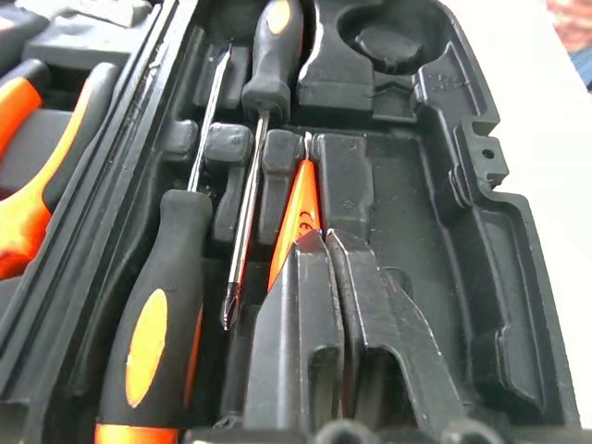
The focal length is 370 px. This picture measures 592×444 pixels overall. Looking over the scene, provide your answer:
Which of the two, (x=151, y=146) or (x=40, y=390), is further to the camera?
(x=151, y=146)

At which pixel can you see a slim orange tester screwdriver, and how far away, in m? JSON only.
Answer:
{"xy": [297, 212], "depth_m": 0.128}

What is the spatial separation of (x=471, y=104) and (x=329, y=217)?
0.088m

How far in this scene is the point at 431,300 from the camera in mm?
131

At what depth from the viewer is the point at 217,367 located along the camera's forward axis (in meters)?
0.111

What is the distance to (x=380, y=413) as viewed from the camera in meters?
0.060

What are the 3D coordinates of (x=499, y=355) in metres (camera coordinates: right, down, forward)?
(0.060, 0.039, 0.107)

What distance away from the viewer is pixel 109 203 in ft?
0.391

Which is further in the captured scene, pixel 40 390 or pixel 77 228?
pixel 77 228

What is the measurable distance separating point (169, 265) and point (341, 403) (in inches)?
2.83

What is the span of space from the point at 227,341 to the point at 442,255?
86 mm

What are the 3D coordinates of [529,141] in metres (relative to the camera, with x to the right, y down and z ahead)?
(0.120, -0.043, 0.185)

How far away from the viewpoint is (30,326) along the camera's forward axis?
0.098 m

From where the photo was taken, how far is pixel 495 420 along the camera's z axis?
0.111 meters

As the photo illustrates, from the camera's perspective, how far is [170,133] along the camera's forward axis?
14.5 cm

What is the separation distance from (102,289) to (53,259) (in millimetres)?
17

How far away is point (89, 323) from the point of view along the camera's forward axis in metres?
0.104

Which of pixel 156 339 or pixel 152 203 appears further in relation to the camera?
pixel 152 203
